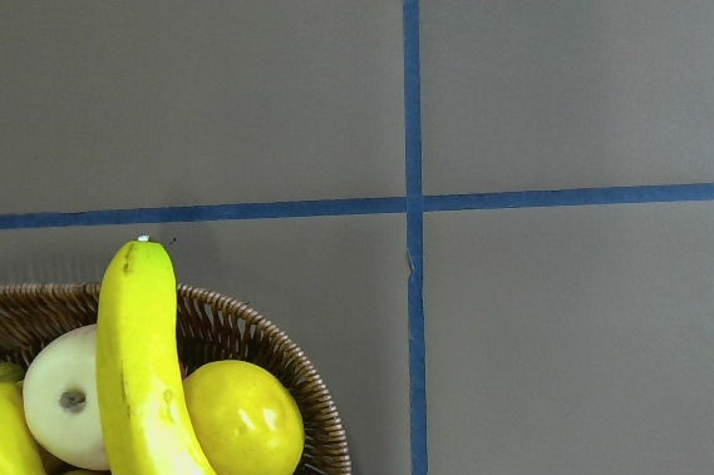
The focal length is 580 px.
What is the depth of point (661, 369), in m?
0.348
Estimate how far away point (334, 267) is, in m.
0.368
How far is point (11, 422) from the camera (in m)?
0.301
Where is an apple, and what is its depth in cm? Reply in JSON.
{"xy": [59, 394], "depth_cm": 30.0}
